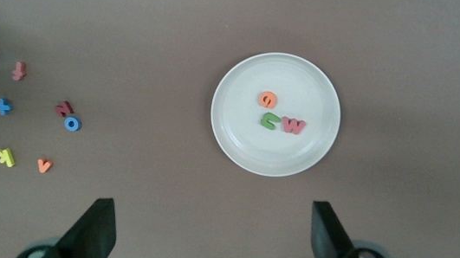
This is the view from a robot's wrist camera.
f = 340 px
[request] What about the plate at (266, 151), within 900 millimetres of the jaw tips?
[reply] Yep
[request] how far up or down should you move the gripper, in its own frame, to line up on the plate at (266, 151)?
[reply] 93 millimetres down
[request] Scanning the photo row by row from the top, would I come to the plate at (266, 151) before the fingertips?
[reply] Yep
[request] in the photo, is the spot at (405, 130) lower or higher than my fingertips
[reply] Higher
